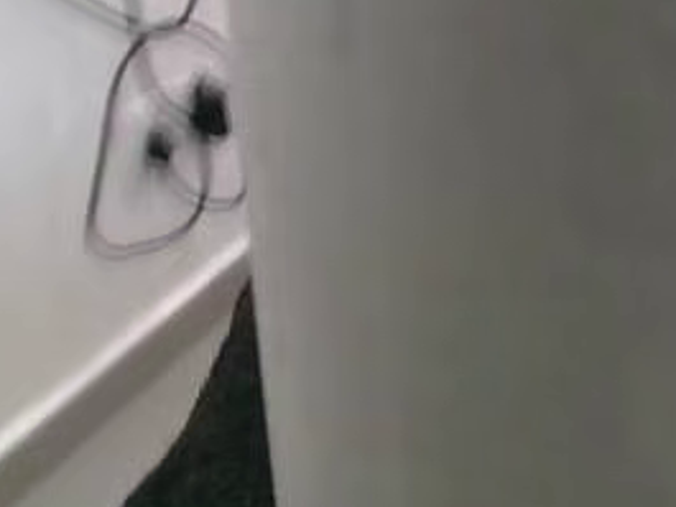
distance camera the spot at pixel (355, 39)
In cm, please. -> Around 5.1 cm.
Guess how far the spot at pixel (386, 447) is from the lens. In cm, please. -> Maybe 5.9 cm.
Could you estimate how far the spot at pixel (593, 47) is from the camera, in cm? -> The depth is 4.6 cm.
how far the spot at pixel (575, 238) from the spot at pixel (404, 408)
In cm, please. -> Around 1.4 cm, point to point.
